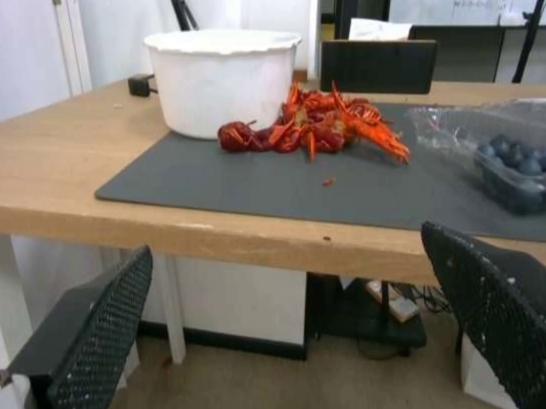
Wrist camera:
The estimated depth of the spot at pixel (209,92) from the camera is 412 mm.
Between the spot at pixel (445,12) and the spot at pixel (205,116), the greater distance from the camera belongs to the spot at pixel (445,12).
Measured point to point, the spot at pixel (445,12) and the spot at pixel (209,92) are 2383 mm apart.
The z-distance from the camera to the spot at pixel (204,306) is 1165 mm.
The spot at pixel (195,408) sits 1010 mm from the camera.
